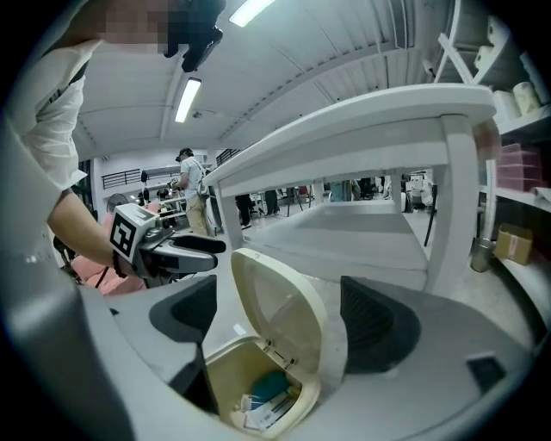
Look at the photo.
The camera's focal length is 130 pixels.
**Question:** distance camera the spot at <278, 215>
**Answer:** 3.749 m

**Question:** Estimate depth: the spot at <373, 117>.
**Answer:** 0.098 m

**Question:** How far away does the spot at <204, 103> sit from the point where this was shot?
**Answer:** 2.080 m

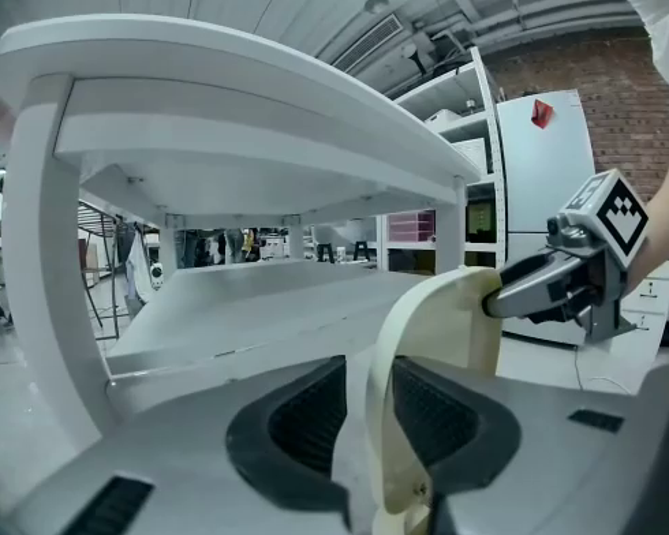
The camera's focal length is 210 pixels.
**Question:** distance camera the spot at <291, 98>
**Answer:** 0.123 m

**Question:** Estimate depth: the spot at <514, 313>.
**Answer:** 0.139 m

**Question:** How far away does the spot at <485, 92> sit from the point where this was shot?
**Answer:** 0.828 m

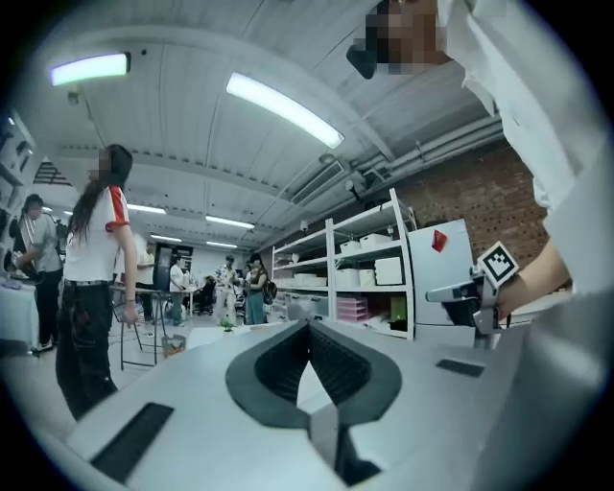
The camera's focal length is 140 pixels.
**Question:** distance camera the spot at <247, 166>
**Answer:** 2.145 m

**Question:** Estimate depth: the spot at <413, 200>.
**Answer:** 1.711 m

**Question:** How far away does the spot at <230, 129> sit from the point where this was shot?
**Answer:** 1.455 m

